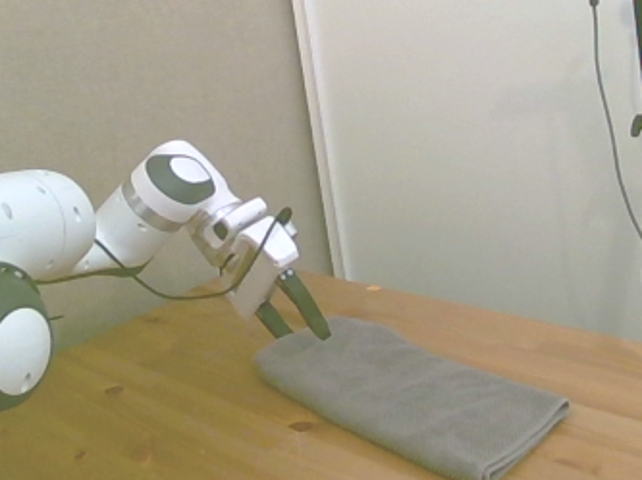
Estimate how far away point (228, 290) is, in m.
1.097
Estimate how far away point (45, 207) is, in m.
0.736
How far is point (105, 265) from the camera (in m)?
0.961
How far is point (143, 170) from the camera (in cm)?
95.3
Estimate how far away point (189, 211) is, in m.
0.974
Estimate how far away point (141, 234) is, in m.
0.965
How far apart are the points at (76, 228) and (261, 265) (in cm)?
27.7
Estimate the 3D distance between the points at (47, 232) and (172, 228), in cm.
24.9
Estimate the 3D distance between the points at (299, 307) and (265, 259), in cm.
7.6
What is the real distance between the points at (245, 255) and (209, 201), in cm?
8.7
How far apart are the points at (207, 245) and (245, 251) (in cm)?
5.6
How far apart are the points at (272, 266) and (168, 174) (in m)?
0.175
